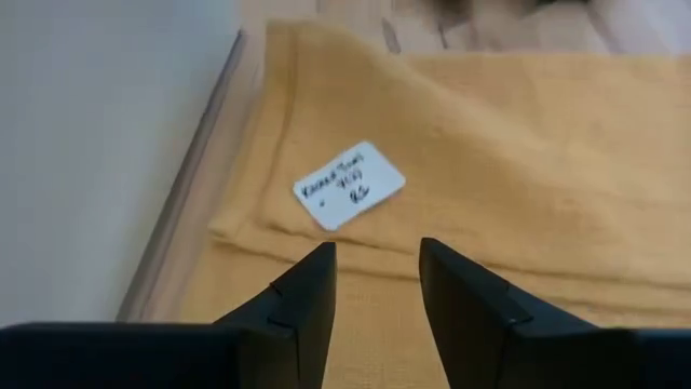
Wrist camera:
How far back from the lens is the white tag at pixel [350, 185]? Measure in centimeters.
18.2cm

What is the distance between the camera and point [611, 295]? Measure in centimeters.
15.0cm

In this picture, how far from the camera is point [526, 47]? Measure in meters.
0.252m

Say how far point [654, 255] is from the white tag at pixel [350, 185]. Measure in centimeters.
14.6cm

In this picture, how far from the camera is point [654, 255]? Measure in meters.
0.160m

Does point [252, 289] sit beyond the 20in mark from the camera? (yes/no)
No

